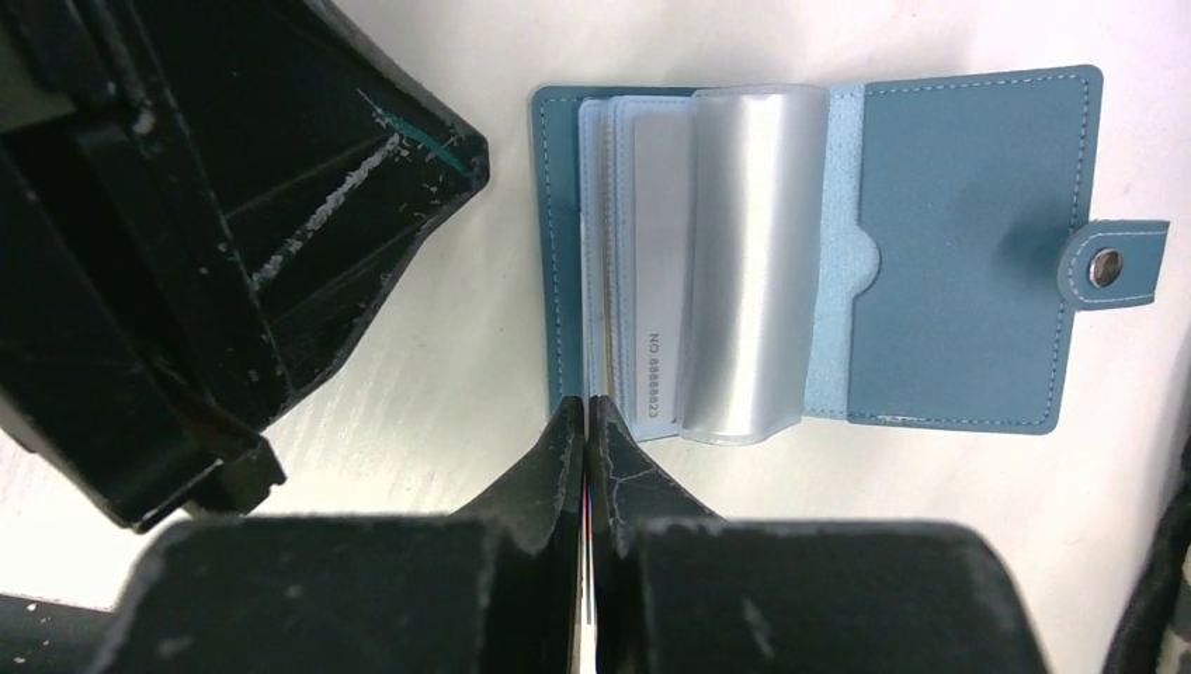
Q: How wide is the card holder @ x=825, y=252, for grasping purposes, in millimetres? Return JSON.
A: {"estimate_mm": 98}
Q: What is the longest measurement of the card holder @ x=825, y=252, in millimetres? Return JSON.
A: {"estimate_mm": 158}
Q: For this image, determine the depth of the card holder @ x=825, y=252. [millimetres] Return JSON.
A: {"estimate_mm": 172}
